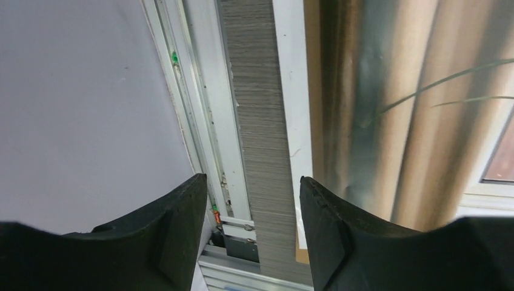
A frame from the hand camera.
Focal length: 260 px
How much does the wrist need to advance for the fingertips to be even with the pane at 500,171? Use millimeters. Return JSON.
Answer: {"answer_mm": 16}
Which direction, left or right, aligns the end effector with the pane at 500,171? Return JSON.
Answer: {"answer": "right"}
